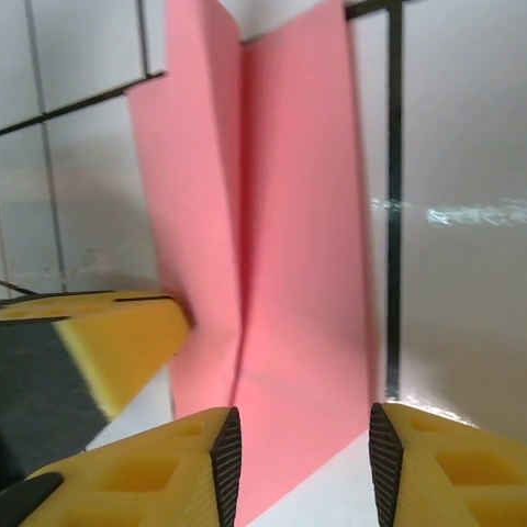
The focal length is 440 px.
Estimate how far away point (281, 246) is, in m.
0.126
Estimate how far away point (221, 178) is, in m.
0.127
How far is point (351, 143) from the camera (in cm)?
10.6
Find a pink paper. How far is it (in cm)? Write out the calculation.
Location: (260, 233)
Edge pixels: (234, 24), (284, 494)
Size in pixels = √((284 − 234)² + (494 − 24)²) = 473 px
Actual size ≈ 14.3 cm
Depth = focal length × actual size / size in pixels = 440 × 14.3 / 473 = 13.3 cm
